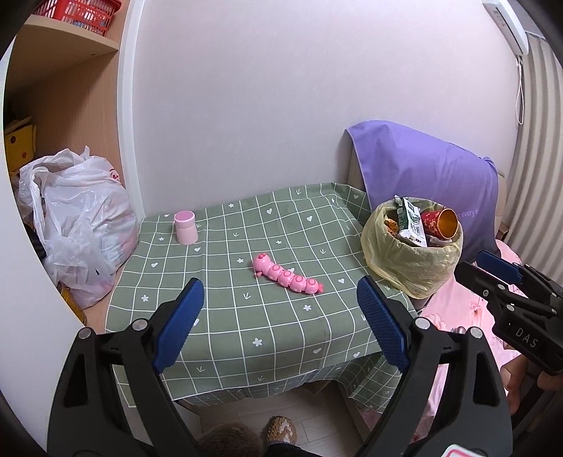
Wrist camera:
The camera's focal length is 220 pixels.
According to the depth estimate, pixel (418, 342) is 2.4 in from the camera.
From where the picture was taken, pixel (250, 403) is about 30.6 in away.
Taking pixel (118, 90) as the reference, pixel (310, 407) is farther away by 17.9 in.
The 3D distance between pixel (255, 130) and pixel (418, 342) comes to 21.6 in.
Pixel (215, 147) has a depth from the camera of 20.1 in.
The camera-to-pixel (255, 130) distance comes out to 20.2 in.
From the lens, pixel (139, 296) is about 12.8 in away.
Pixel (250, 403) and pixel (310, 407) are 11.5 in apart.
